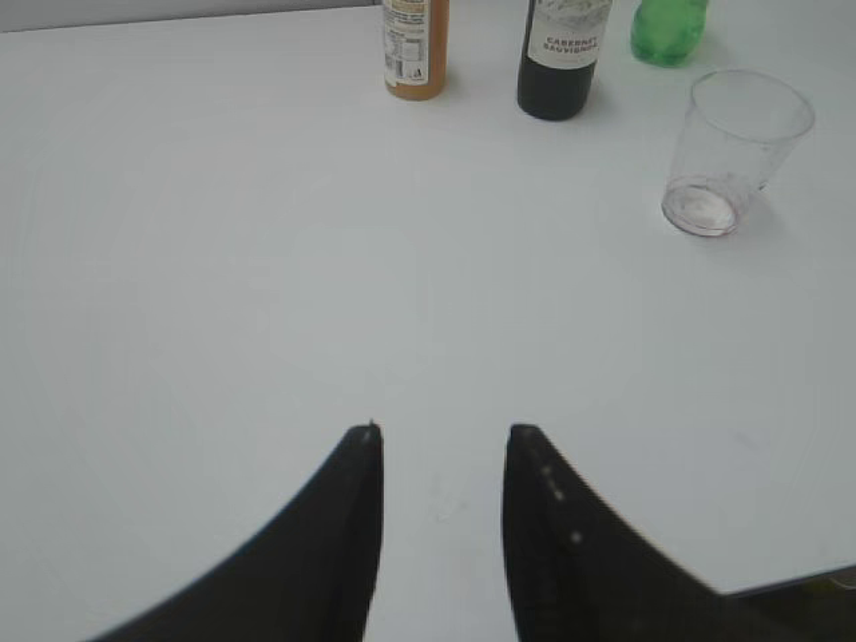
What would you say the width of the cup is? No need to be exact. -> approx. 6 cm
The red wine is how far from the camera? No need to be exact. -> approx. 47 cm
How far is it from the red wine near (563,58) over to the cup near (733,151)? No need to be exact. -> approx. 15 cm
